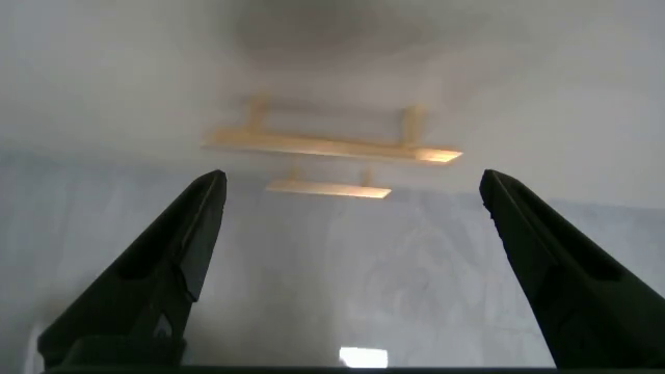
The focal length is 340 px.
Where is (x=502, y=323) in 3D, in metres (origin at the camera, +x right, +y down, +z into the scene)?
(0.302, 0.238, 0.598)

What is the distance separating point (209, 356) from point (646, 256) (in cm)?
79.9

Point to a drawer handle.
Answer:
[333,145]

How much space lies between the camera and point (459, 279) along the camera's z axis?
60.0 cm

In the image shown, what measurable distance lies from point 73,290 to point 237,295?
292 mm

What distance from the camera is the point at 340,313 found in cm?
59.3

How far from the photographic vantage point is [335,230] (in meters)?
0.60

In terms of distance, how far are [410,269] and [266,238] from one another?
0.854 ft

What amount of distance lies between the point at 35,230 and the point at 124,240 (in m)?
0.17

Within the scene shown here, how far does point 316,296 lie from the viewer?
23.38 inches

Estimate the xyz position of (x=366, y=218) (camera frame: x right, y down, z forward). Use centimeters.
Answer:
(6.2, 5.3, 60.5)

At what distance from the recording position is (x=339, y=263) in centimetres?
59.7

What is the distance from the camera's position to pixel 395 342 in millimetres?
593

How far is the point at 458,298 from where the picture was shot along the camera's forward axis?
59.8cm

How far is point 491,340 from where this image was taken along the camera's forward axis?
23.46 inches
